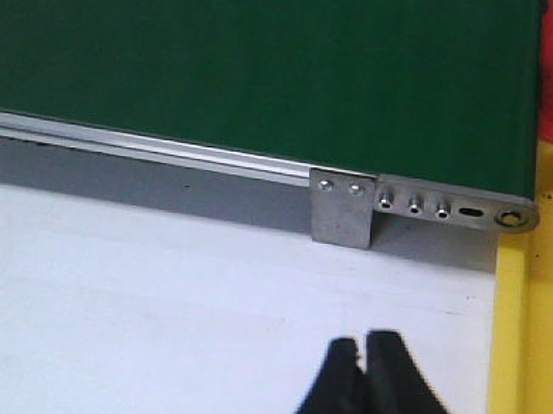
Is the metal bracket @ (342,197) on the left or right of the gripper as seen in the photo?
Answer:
left
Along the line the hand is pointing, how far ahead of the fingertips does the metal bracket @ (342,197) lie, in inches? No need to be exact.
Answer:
approximately 9 inches
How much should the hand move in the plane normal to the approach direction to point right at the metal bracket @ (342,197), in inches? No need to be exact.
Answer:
left by 1 inch; down by 2 inches
